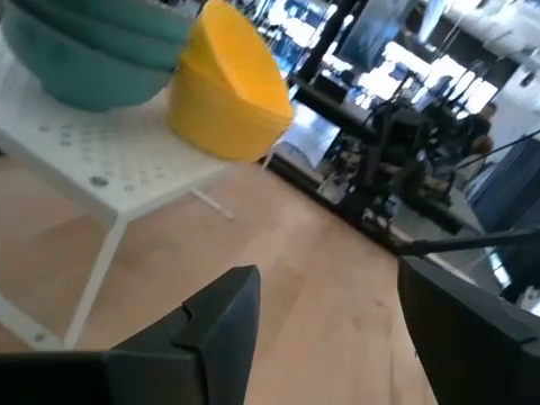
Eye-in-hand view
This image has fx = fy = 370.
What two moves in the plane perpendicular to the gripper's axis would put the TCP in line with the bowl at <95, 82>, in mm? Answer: left by 138, up by 51
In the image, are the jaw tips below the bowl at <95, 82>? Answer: yes
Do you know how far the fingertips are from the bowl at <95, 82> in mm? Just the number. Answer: 211
